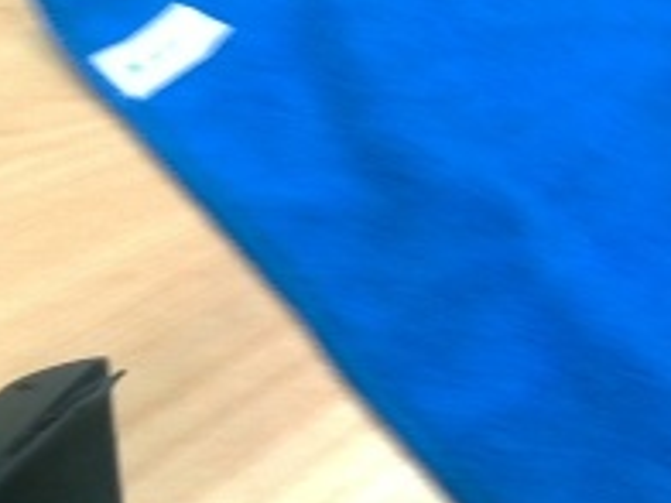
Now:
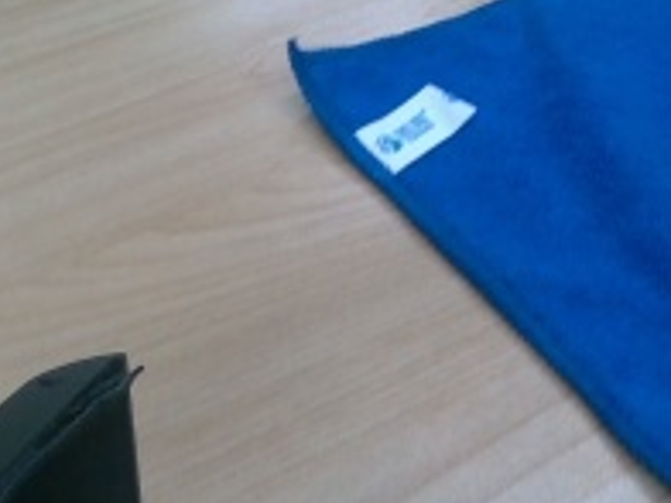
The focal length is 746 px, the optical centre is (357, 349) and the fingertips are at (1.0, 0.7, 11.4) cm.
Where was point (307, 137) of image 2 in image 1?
[48, 69]
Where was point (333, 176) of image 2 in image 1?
[73, 112]
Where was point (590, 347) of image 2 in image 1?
[319, 269]
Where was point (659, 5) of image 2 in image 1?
out of view
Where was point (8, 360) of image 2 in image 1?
out of view
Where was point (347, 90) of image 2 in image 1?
[91, 13]
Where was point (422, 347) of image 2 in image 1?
[147, 284]
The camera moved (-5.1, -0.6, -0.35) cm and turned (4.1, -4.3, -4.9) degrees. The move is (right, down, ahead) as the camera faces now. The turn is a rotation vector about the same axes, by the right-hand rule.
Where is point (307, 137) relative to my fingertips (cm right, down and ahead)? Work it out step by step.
Same point in image 1: (48, 69)
Lens distortion: small
Without the rotation = (48, 69) rotated by (-4.1, 4.3, 4.9) degrees = (140, 113)
Parallax in x = 140 - 307 = -167 px
Pixels from centre = 140 - 357 = -217 px
Depth = (focal length * move right - pixels from centre * move ahead) / parallax = (746 * (-5.1) - (-217) * (-0.35)) / (-167) = (-3804.6 - 75.95) / (-167) = -3880.55 / (-167) = 23.2 cm
Right of the camera = (x - centre x) * depth / focal length = (307 - 357) * 23.2 / 746 = -1.6 cm
Down from the camera = (y - centre y) * depth / focal length = (137 - 349) * 23.2 / 746 = -6.6 cm
Offset = (right, down, depth) - fingertips = (-1.6, -6.6, 23.2) - (1.0, 0.7, 11.4) = (-2.6, -7.3, 11.8) cm
Between the fingers? no
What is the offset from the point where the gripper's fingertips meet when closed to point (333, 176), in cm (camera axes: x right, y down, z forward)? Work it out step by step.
Same point in image 1: (73, 112)
Lens distortion: small
Without the rotation = (73, 112) rotated by (-4.1, 4.3, 4.9) degrees = (158, 155)
Parallax in x = 158 - 333 = -175 px
Pixels from centre = 158 - 357 = -199 px
Depth = (focal length * move right - pixels from centre * move ahead) / parallax = (746 * (-5.1) - (-199) * (-0.35)) / (-175) = (-3804.6 - 69.65) / (-175) = -3874.25 / (-175) = 22.1 cm
Right of the camera = (x - centre x) * depth / focal length = (333 - 357) * 22.1 / 746 = -0.7 cm
Down from the camera = (y - centre y) * depth / focal length = (176 - 349) * 22.1 / 746 = -5.1 cm
Offset = (right, down, depth) - fingertips = (-0.7, -5.1, 22.1) - (1.0, 0.7, 11.4) = (-1.7, -5.8, 10.7) cm
Between the fingers? no
